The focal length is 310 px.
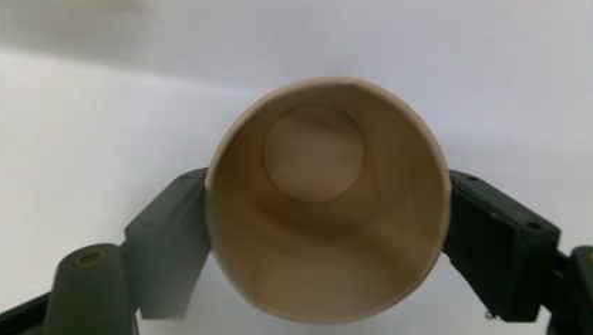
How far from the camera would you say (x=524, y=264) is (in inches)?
2.51

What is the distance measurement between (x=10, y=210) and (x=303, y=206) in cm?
20.0

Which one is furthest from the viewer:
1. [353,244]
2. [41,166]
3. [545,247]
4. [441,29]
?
[41,166]

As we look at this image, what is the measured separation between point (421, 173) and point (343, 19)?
0.396 ft

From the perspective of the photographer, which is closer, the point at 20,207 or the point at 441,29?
the point at 441,29

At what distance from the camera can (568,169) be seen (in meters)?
0.193

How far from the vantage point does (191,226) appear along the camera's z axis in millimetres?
74

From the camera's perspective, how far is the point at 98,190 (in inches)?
7.87

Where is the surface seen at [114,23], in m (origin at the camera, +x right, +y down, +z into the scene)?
(-0.103, -0.082, 0.174)

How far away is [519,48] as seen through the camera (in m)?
0.175

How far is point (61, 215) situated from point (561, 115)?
1.057ft

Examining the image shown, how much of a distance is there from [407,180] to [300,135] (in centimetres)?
7.2

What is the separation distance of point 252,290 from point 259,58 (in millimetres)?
136

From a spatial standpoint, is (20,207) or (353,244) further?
(20,207)

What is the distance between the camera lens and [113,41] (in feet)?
0.578

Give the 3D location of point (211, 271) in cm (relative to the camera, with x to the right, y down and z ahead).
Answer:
(-5.9, 7.3, 21.5)

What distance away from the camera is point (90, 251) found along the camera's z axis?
0.063 m

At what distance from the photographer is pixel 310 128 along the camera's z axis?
0.157m

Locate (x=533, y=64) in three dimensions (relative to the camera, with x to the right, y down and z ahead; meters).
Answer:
(0.137, -0.059, 0.177)

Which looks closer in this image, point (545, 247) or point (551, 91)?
point (545, 247)

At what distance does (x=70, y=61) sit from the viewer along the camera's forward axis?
7.04 inches

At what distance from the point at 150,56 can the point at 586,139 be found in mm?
266

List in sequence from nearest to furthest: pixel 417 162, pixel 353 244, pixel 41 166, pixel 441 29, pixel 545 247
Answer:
pixel 545 247, pixel 417 162, pixel 353 244, pixel 441 29, pixel 41 166
